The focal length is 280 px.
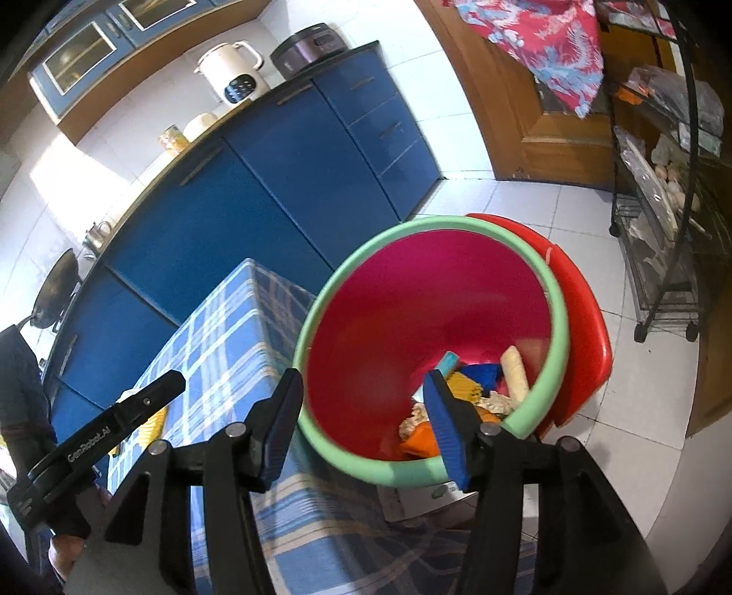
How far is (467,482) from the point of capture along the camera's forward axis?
6.2cm

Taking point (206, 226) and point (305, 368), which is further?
point (206, 226)

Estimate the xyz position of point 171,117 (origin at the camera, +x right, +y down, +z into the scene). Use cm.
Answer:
(-84.0, -80.5, 80.4)

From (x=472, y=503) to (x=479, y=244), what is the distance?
0.556 metres

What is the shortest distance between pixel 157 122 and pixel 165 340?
947mm

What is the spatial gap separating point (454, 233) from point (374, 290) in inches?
4.43

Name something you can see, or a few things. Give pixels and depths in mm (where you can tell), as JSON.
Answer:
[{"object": "wire rack", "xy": [664, 183]}, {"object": "red lid", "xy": [581, 311], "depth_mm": 196}, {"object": "yellow packet", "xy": [465, 387], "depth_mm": 353}, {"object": "pale stick", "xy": [515, 371], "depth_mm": 329}, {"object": "kettle", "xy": [234, 73]}]

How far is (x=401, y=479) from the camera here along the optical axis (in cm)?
14.1

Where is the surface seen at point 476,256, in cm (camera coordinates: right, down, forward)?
(11.7, -4.7, 27.2)

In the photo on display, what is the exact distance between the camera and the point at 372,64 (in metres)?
0.840

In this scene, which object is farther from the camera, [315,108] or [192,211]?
[315,108]

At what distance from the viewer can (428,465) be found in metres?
0.136

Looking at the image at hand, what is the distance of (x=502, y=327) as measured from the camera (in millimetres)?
328

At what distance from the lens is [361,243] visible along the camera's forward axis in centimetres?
105.2

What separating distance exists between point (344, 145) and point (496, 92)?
0.613m

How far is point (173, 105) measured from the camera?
30.85 inches

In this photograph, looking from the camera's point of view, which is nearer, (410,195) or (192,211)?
(192,211)

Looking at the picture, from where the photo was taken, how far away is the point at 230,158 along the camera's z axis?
25.51 inches
